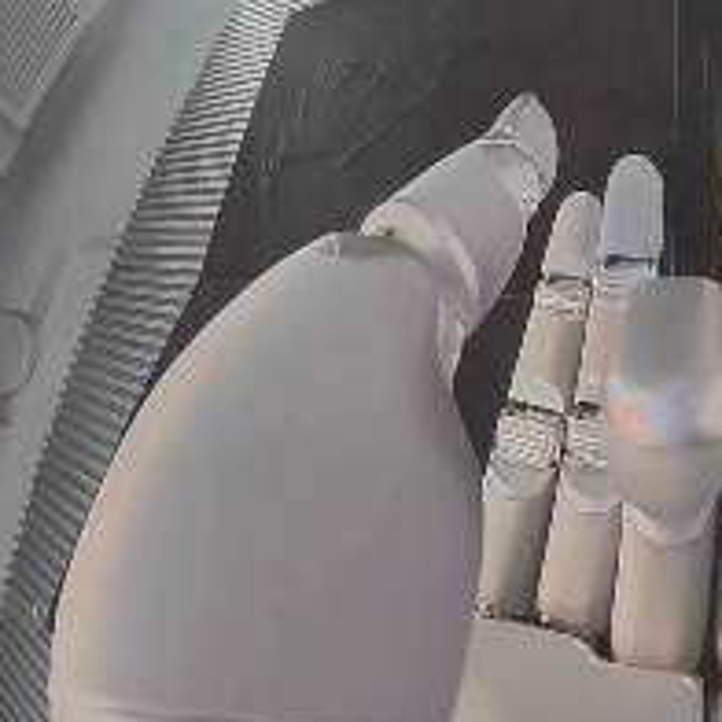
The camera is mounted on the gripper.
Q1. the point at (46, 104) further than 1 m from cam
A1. yes

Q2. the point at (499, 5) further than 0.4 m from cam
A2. yes

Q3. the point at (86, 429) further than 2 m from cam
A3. no

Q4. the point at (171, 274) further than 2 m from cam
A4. no

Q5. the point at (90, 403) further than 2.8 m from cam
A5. no

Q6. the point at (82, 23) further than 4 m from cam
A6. no

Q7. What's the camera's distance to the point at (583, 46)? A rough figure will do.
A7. 0.8 m, roughly.

